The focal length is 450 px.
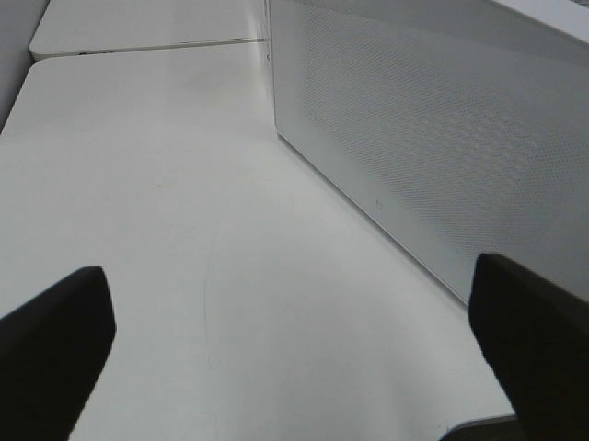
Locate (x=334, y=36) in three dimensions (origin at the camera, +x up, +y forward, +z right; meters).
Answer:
(0.135, 0.374, 0.034)

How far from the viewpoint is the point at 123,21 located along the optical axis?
76.4 centimetres

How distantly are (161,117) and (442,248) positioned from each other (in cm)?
38.6

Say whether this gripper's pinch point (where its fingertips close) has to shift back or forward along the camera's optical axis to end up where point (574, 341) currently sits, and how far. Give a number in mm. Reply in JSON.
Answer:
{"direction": "back", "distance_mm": 38}

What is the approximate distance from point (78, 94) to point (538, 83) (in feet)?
1.884

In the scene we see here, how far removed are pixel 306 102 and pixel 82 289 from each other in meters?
0.381

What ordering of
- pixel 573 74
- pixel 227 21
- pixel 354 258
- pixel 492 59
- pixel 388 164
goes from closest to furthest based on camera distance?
pixel 573 74 < pixel 492 59 < pixel 388 164 < pixel 354 258 < pixel 227 21

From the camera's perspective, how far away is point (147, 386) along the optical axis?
1.160ft

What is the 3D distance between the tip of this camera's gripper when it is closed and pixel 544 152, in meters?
0.209

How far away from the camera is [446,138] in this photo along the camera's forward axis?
32.0 centimetres

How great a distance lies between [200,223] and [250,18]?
0.442 m

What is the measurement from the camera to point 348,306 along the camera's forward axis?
39.5 cm

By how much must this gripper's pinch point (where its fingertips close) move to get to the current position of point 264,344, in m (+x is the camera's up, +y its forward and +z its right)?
(-0.086, 0.253, -0.023)

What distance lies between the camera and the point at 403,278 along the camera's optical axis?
41.2cm

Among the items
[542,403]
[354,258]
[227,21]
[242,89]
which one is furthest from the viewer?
[227,21]

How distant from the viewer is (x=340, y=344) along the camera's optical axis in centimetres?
37.2

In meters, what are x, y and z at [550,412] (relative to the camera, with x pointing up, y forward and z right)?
(-0.042, 0.091, 0.051)

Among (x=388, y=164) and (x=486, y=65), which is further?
(x=388, y=164)

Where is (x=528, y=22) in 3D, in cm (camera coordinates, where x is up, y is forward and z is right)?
(9.1, 23.5, 12.1)

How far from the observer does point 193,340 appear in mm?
378

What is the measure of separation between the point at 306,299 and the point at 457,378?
134mm

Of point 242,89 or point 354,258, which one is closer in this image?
point 354,258

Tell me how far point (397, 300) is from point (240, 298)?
0.137 metres

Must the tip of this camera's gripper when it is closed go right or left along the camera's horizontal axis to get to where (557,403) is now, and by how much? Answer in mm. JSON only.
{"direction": "right", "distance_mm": 52}

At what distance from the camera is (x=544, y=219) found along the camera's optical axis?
281mm

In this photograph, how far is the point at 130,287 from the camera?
1.360ft

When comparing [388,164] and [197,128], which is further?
[197,128]
